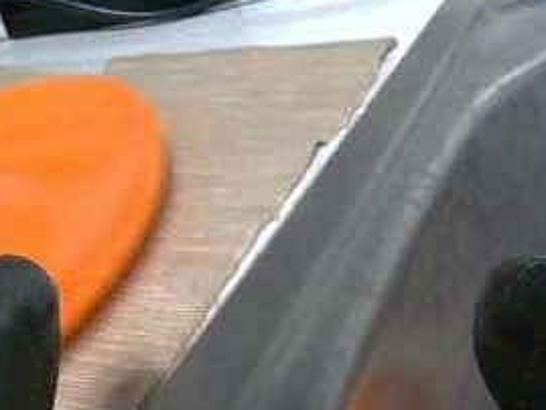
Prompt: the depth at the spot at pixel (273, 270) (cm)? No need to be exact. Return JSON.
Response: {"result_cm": 20}

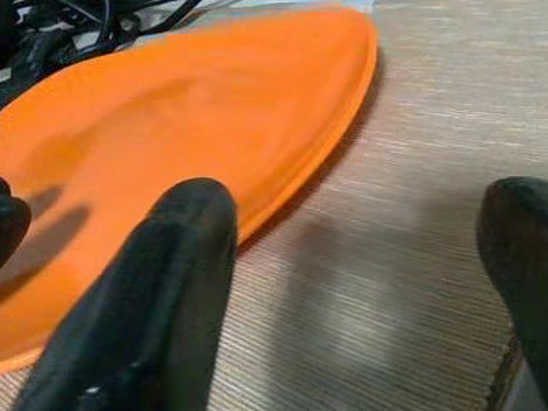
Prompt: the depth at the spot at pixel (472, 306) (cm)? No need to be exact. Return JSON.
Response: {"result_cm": 14}

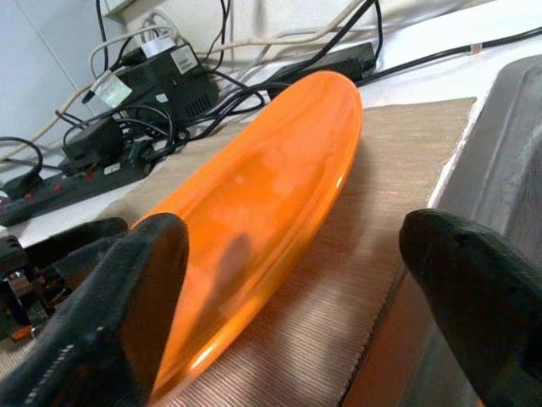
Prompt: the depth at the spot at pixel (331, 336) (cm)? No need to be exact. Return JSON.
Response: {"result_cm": 14}

